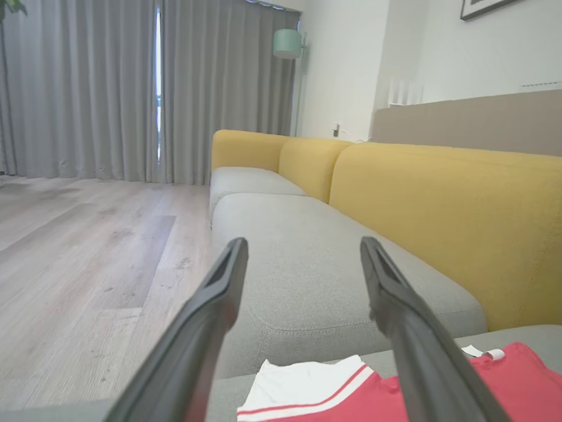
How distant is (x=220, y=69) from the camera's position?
3.213 meters

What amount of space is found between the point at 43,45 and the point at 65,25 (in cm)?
28.0

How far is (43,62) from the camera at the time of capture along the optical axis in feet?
9.255

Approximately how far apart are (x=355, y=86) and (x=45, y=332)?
2.073 m

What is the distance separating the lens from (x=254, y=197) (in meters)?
1.355

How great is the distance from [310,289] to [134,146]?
3.204 meters

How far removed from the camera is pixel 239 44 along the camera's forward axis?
3.200 meters

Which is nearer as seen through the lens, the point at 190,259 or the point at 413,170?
the point at 413,170

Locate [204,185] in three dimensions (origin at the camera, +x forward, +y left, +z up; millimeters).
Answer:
(3325, 854, 284)

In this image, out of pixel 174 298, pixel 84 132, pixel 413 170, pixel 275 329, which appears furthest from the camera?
pixel 84 132

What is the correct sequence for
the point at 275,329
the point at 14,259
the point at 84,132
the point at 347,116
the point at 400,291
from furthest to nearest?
1. the point at 84,132
2. the point at 347,116
3. the point at 14,259
4. the point at 275,329
5. the point at 400,291

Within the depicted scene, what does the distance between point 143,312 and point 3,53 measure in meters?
3.242

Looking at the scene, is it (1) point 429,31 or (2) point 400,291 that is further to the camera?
(1) point 429,31

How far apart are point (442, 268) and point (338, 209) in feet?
2.416

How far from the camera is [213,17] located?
3087 mm

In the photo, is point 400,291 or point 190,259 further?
point 190,259

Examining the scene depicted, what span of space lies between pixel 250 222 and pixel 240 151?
1.773 metres

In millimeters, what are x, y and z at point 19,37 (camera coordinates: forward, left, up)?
(2732, 2416, 1600)

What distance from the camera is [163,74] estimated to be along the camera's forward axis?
10.188ft

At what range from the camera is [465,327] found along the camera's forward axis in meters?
0.564

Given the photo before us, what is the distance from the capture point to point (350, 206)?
53.16 inches

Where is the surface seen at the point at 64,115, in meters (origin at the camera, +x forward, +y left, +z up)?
(2.987, 2.153, 0.955)

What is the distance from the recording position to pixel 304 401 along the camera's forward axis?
29.1 centimetres
